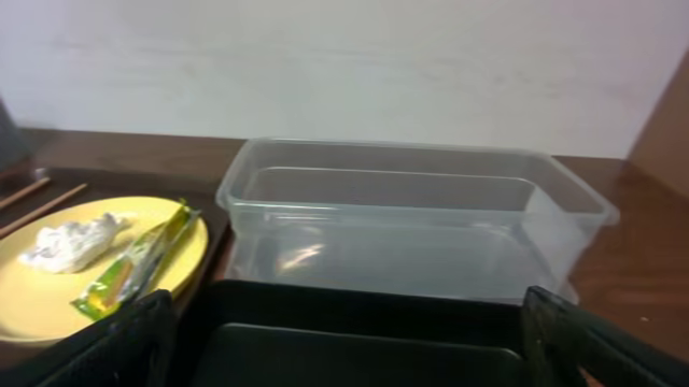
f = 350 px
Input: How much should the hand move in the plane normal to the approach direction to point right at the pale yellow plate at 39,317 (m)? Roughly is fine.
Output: 0.24 meters left; 0.13 meters down
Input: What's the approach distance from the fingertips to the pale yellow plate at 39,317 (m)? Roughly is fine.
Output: 0.13 meters
